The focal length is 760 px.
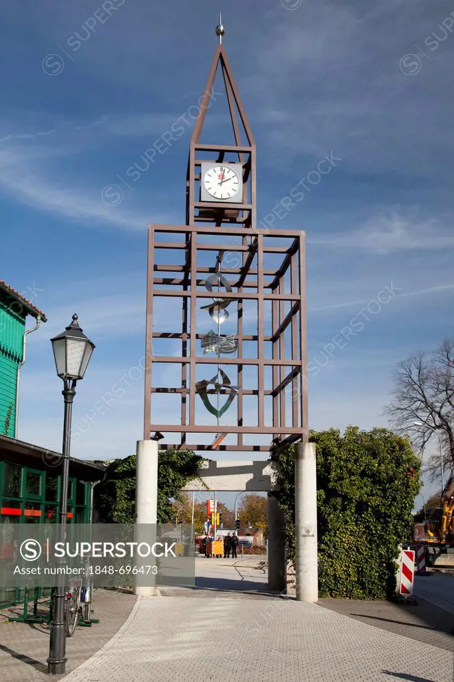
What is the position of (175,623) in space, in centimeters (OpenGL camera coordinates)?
(-98, -535, -1430)

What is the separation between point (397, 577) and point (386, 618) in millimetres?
3611

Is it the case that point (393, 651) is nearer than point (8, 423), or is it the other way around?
point (393, 651)

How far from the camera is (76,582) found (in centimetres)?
1458

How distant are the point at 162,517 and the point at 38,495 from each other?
13.5 feet

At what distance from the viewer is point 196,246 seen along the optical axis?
66.0ft

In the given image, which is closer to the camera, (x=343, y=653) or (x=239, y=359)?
(x=343, y=653)

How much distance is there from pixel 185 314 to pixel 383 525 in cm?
834

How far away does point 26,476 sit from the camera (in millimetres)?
16672

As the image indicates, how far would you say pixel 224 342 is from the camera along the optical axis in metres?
20.5

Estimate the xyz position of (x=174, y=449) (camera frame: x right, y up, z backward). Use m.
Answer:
(-1.41, -2.90, -20.09)

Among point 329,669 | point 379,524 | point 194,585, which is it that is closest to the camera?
point 329,669

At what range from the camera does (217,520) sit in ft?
199

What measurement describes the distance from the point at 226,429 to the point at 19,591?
6269 mm

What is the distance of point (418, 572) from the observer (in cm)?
3170

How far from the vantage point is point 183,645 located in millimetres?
12062

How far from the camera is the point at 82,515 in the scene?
21344 mm

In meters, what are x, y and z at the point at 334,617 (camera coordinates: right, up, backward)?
(2.21, -5.68, -15.55)

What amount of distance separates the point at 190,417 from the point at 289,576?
560 cm

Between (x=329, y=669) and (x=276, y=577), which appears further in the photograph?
(x=276, y=577)

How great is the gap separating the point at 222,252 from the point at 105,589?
9.68 metres

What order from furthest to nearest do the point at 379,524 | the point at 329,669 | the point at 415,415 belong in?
the point at 415,415 > the point at 379,524 > the point at 329,669

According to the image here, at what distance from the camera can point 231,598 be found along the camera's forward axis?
18.9 m
